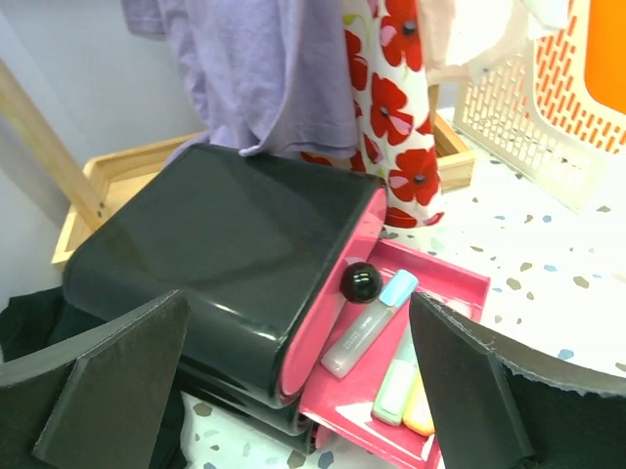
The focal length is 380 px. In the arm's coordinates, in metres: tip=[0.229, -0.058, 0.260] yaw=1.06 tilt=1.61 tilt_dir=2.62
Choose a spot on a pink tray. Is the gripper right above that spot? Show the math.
Pink tray: pixel (335, 403)
Spot straight below the gripper: (338, 425)
Error right in the picture: about -0.004 m
Error up in the picture: about 0.023 m
Picture right, in the arm's axes = (cos(yaw), sin(yaw)) = (cos(1.06), sin(1.06)) = (0.489, 0.872)
Picture up, in the arm's axes = (-sin(yaw), cos(yaw)) = (-0.872, 0.489)
Move = error right * picture right + error up * picture up = -0.004 * (0.489, 0.872) + 0.023 * (-0.872, 0.489) = (-0.022, 0.008) m
Target = tip + move = (0.229, -0.058) + (-0.022, 0.008) = (0.207, -0.050) m
Length of the move = sqrt((-0.022)^2 + 0.008^2) = 0.023 m
Lined up (within 0.02 m)? 0.023 >= 0.02, so no
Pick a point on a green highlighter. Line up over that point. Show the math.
Green highlighter: pixel (394, 393)
Spot straight below the gripper: (338, 425)
Error right in the picture: about 0.041 m
Error up in the picture: about 0.025 m
Picture right, in the arm's axes = (cos(yaw), sin(yaw)) = (cos(1.06), sin(1.06)) = (0.489, 0.872)
Picture up, in the arm's axes = (-sin(yaw), cos(yaw)) = (-0.872, 0.489)
Move = error right * picture right + error up * picture up = 0.041 * (0.489, 0.872) + 0.025 * (-0.872, 0.489) = (-0.002, 0.048) m
Target = tip + move = (0.229, -0.058) + (-0.002, 0.048) = (0.227, -0.010) m
Length of the move = sqrt((-0.002)^2 + 0.048^2) = 0.048 m
Already lined up (within 0.02 m)? 0.048 >= 0.02, so no
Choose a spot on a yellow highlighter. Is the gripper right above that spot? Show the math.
Yellow highlighter: pixel (418, 419)
Spot straight below the gripper: (338, 425)
Error right in the picture: about 0.054 m
Error up in the picture: about 0.006 m
Picture right, in the arm's axes = (cos(yaw), sin(yaw)) = (cos(1.06), sin(1.06)) = (0.489, 0.872)
Picture up, in the arm's axes = (-sin(yaw), cos(yaw)) = (-0.872, 0.489)
Move = error right * picture right + error up * picture up = 0.054 * (0.489, 0.872) + 0.006 * (-0.872, 0.489) = (0.021, 0.050) m
Target = tip + move = (0.229, -0.058) + (0.021, 0.050) = (0.250, -0.008) m
Length of the move = sqrt(0.021^2 + 0.050^2) = 0.054 m
Lined up (within 0.02 m)? 0.054 >= 0.02, so no
